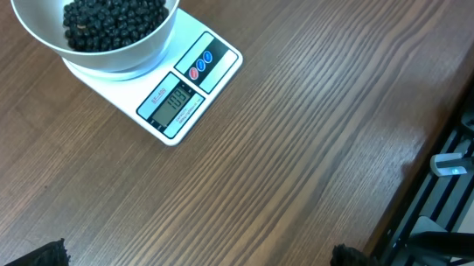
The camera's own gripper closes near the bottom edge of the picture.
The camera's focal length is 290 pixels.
Prompt: Tell me how to nudge the arm so it's aiming right at the bowl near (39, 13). I need it in meters. Use a full sentence.
Response: The planar move that aligns the end effector with the bowl is 0.18m to the left and 0.08m up.

Prompt: Teleop check — nudging the hand 0.2m forward, would it still be short of the bowl?
Response: yes

